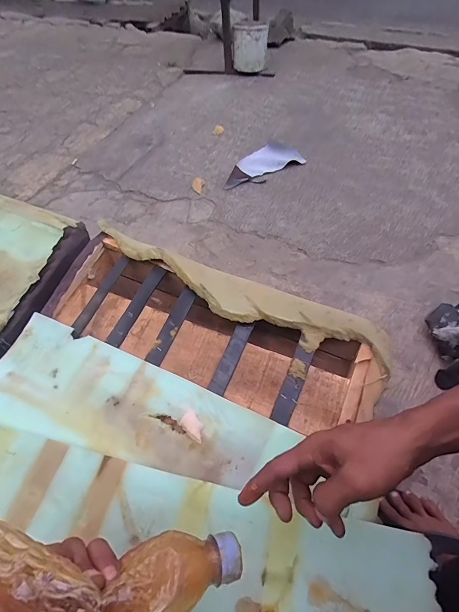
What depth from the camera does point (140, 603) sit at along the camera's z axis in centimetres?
20.8

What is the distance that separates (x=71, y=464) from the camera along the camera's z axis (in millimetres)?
419

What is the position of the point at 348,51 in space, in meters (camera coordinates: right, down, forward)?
(0.602, -1.284, 1.652)

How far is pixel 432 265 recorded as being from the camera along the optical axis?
84.8cm

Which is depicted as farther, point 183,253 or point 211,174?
point 211,174

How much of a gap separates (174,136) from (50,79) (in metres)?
0.916

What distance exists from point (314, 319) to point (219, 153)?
0.896 meters

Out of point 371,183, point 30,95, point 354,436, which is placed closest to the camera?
point 354,436

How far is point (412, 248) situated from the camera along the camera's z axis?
880 millimetres

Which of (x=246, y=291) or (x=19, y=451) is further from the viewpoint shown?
(x=246, y=291)

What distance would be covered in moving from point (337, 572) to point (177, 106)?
166.0cm

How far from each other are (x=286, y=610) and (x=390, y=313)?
0.609 metres

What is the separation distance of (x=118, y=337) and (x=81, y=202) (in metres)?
0.679

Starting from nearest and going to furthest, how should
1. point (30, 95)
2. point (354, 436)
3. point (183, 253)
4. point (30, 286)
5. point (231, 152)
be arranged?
point (354, 436), point (30, 286), point (183, 253), point (231, 152), point (30, 95)

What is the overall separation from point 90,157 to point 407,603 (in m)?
1.416

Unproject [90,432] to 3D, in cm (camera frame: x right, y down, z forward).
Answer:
(-19.3, 17.6, 45.5)

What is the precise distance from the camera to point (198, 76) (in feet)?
5.416

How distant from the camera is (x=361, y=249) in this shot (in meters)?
0.881

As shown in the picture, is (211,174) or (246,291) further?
(211,174)

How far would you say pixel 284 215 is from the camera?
96.5 cm

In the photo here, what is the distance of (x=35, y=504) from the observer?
0.396 m

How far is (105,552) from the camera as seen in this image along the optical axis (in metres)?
0.251

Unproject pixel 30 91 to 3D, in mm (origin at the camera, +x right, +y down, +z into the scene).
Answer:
(-950, -1020, 1559)
